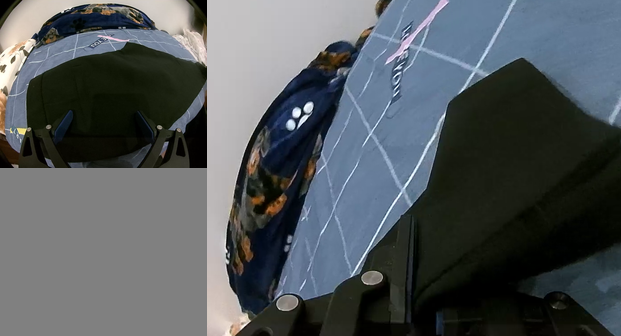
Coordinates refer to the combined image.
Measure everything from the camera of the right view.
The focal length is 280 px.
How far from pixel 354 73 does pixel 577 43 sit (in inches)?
17.95

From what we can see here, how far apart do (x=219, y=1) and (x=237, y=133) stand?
0.336 metres

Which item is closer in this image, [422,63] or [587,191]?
[587,191]

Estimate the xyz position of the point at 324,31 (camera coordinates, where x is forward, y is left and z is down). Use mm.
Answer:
(567, 213, -320)

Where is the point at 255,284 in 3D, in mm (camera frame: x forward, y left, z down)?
(606, 427, 321)

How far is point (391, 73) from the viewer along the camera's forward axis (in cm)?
35.6

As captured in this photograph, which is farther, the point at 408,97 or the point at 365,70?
the point at 365,70

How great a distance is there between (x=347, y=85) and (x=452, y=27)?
322 millimetres

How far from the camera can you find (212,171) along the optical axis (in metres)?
0.610

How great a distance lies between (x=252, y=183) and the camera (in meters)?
0.535

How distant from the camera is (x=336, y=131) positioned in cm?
49.3

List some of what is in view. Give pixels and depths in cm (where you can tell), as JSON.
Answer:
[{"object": "pants", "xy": [532, 171]}, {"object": "bed", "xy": [599, 38], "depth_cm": 12.1}]

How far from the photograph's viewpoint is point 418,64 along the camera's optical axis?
0.298 meters

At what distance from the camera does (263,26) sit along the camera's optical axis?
1.651ft

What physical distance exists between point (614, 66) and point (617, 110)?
2.7 cm

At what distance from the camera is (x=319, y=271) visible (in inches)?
15.20

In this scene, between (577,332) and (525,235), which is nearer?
(577,332)

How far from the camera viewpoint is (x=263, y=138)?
560 mm
